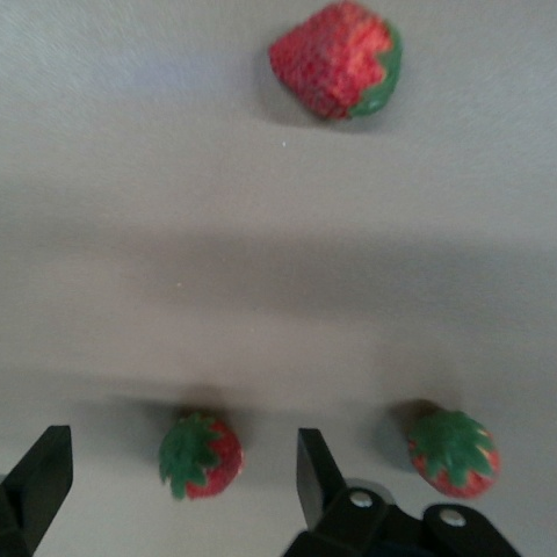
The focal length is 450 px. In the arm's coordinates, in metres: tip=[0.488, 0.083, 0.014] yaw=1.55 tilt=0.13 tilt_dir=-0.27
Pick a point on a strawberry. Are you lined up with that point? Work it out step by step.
Strawberry: pixel (337, 60)
Spot straight below the gripper: (190, 429)
Offset right in the picture ≈ 0.045 m
Offset up in the picture ≈ 0.128 m
Picture right, in the arm's axes = (cos(yaw), sin(yaw)) = (cos(1.55), sin(1.55)) = (0.021, 1.000)
Picture up, in the arm's axes = (-sin(yaw), cos(yaw)) = (-1.000, 0.021)
Move = offset right × picture right + offset up × picture up = 0.045 × (0.021, 1.000) + 0.128 × (-1.000, 0.021) = (-0.127, 0.048) m
New position = tip + move = (0.488, 0.083) + (-0.127, 0.048) = (0.361, 0.131) m
Length of the move = √((-0.127)² + 0.048²) = 0.136 m
Lined up (within 0.02 m)? 0.136 ≥ 0.02, so no
